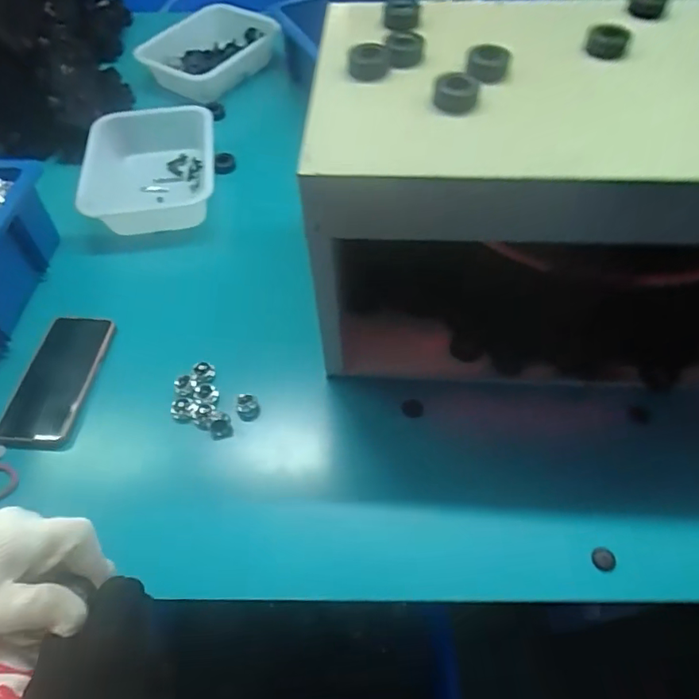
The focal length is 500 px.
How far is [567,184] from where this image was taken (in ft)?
1.20

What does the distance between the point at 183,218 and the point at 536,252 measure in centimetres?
50.4

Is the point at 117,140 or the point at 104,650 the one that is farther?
the point at 117,140

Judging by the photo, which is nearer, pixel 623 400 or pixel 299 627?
pixel 623 400

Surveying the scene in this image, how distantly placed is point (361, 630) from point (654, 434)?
0.60m

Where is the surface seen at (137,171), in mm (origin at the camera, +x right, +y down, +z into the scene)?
(-368, -308, 864)

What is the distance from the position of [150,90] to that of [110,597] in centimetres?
103.4

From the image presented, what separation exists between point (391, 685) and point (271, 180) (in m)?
0.91

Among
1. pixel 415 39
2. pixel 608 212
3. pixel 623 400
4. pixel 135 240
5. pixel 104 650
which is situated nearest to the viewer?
pixel 104 650

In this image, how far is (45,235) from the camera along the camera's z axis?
0.73 m

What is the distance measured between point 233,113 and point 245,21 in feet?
0.98

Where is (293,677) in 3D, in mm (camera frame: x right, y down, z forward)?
(-95, 556, 846)

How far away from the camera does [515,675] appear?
1176 mm

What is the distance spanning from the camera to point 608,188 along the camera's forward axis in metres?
0.37

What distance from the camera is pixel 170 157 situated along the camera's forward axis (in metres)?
0.89

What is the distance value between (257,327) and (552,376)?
1.666 feet

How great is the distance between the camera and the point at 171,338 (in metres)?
0.89

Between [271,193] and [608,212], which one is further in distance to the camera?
[271,193]

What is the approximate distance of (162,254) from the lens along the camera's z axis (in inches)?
31.09

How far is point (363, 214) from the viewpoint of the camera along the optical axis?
0.39 metres

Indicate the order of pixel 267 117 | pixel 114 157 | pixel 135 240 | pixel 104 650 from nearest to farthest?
1. pixel 104 650
2. pixel 135 240
3. pixel 114 157
4. pixel 267 117

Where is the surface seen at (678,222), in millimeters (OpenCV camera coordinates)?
(262, -101, 396)

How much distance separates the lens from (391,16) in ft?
1.77
